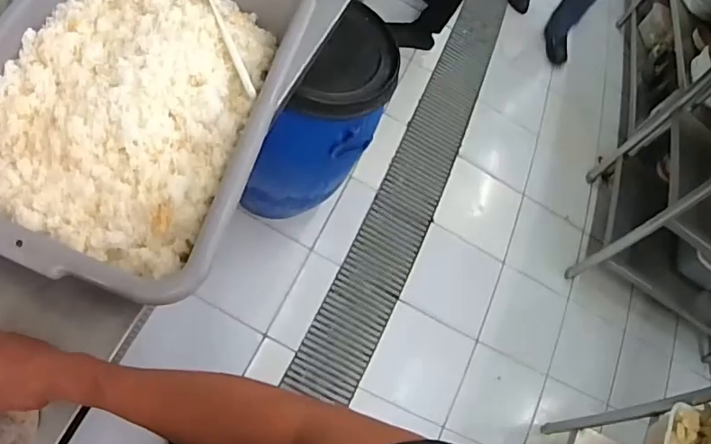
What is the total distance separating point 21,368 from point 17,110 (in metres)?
0.356

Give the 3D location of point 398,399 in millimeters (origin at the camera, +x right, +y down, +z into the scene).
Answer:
(137, 535, 1612)

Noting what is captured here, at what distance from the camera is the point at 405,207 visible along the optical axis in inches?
74.28

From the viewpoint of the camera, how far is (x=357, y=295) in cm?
171.7

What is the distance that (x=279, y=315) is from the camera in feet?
5.167

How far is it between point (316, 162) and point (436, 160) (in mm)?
787

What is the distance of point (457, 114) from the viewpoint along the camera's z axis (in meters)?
2.118

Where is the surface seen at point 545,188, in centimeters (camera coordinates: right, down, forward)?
(75.6, -11.4, 211.6)

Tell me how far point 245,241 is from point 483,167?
95.5cm

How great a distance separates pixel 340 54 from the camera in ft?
3.911

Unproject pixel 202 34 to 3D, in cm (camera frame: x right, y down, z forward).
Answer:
(-19.8, -24.4, 67.6)

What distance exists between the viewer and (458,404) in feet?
5.437

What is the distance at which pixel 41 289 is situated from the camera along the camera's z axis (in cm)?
63.6

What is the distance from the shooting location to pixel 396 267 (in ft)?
5.825

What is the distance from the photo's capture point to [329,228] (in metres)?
1.727
